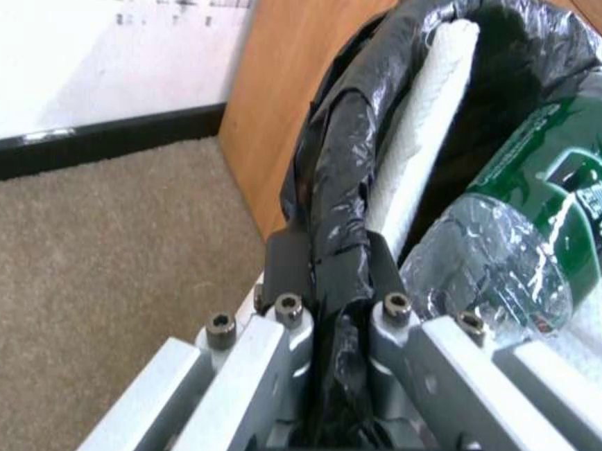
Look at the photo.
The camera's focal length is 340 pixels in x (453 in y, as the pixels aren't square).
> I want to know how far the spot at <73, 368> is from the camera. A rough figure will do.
377 millimetres
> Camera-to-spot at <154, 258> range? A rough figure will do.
474 millimetres
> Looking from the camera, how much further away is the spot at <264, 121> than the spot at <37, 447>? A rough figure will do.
176 millimetres
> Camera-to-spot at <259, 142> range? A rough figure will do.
529 millimetres
